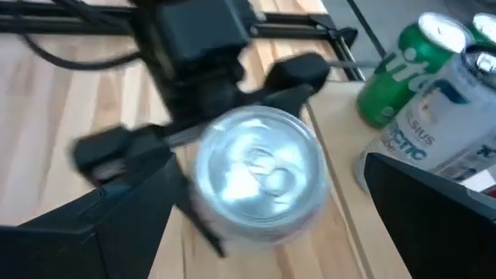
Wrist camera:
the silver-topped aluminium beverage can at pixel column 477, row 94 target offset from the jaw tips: right 126 mm, up 10 mm, forward 68 mm
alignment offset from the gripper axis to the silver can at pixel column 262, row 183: left 6 mm, down 13 mm
